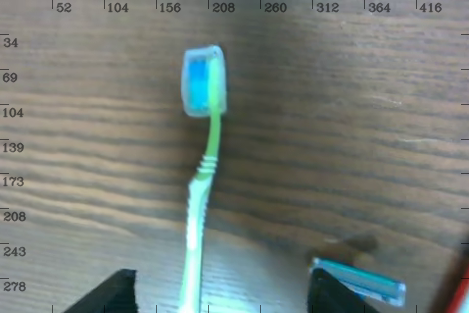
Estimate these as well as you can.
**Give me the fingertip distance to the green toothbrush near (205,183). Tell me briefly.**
It's 9.6 centimeters.

